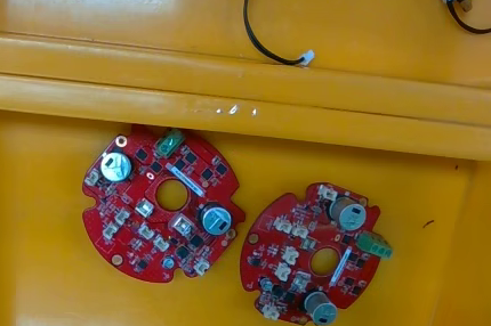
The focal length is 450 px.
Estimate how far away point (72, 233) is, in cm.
27.5
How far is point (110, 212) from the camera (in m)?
0.259
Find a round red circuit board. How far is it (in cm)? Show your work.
Location: (126, 220)
Edge pixels: (101, 153), (219, 254)
Span in pixels = sqrt((219 - 101)**2 + (254 - 153)**2) = 155 px
True span ~ 9.0 cm
Depth = focal length * true span / span in pixels = 450 * 9.0 / 155 = 26.1 cm
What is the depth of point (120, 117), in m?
0.195
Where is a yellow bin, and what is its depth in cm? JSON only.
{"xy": [57, 10], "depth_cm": 24.2}
